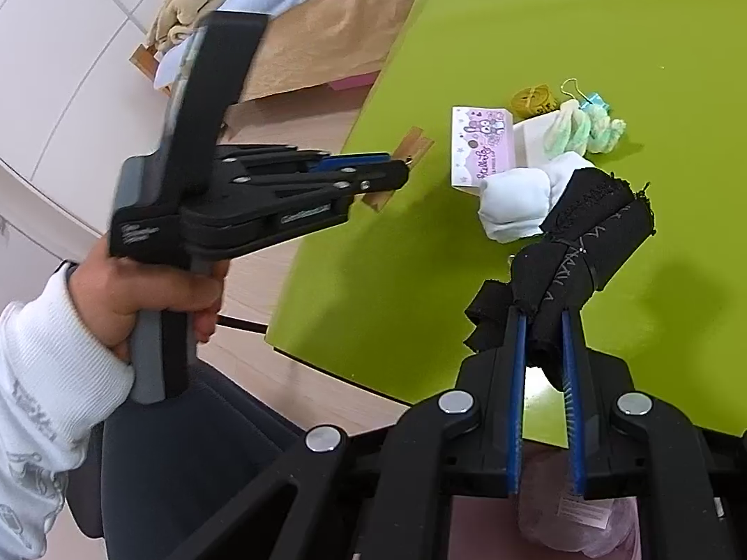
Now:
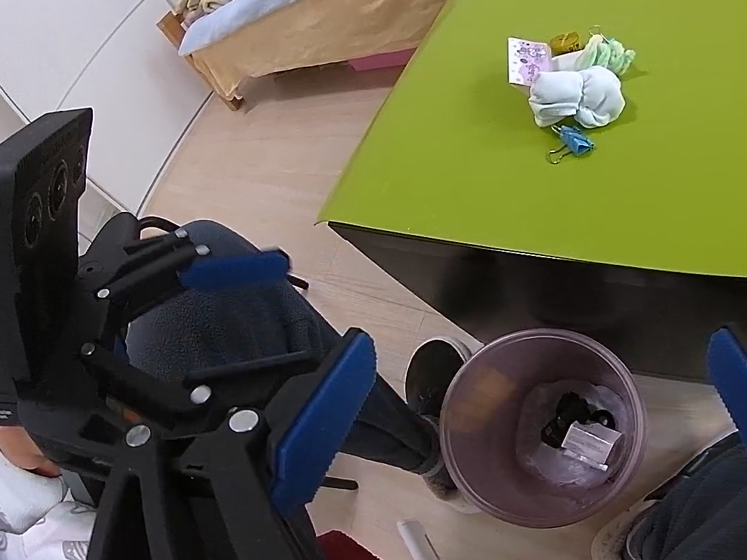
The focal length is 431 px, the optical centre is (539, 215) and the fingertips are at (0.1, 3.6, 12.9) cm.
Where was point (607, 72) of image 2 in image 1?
[583, 165]
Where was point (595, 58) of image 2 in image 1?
[569, 138]
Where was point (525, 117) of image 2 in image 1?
[478, 230]
